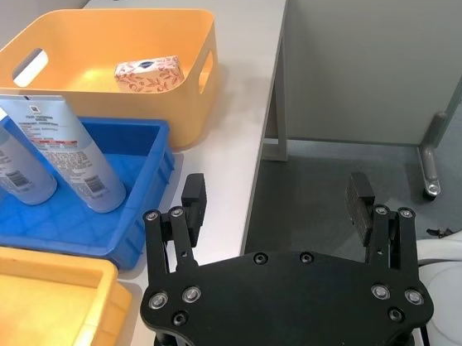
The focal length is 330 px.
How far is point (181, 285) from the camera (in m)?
0.118
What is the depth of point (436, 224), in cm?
110.8
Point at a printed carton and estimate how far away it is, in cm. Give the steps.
Position in the image: (148, 72)
Edge pixels: (116, 80), (181, 72)
Size in the image = √((181 - 116)² + (80 - 72)²) = 65 px
Physical size ≈ 8.8 cm
Distance = focal length · physical size / size in the image = 330 · 8.8 / 65 = 44.7 cm
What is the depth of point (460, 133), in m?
1.410
